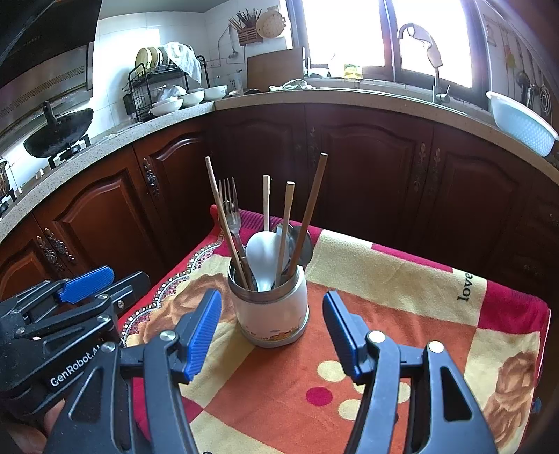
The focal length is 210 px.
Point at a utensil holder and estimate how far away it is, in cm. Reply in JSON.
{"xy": [272, 319], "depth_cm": 23.4}
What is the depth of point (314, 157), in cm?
69.0
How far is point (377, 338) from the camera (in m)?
0.072
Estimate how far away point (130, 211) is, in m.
0.621
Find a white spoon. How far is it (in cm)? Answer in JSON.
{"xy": [262, 246], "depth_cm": 25.5}
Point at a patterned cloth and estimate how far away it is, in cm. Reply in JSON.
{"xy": [288, 399], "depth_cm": 21.9}
